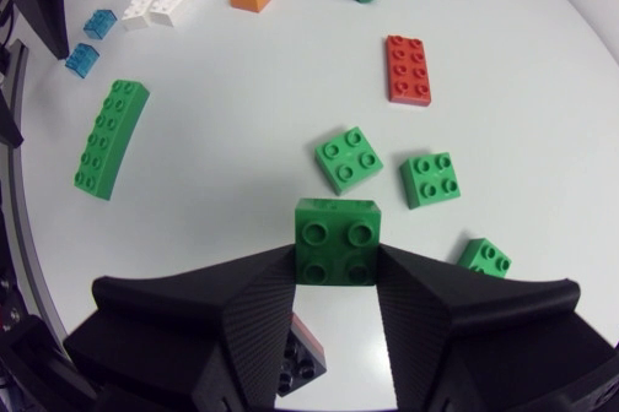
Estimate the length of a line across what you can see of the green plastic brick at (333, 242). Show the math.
Physical span ~ 3.1 cm
Edge pixels: (295, 242), (378, 242)
Span in the image = 378 - 295 = 83 px
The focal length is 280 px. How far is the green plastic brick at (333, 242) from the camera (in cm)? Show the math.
Depth = focal length * physical span / span in the image = 280 * 3.1 / 83 = 10.5 cm
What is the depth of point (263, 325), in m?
0.062
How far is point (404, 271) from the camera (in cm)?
7.1
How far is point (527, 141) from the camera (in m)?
0.213
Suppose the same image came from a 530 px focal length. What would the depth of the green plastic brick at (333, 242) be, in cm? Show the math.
Depth = focal length * physical span / span in the image = 530 * 3.1 / 83 = 19.8 cm
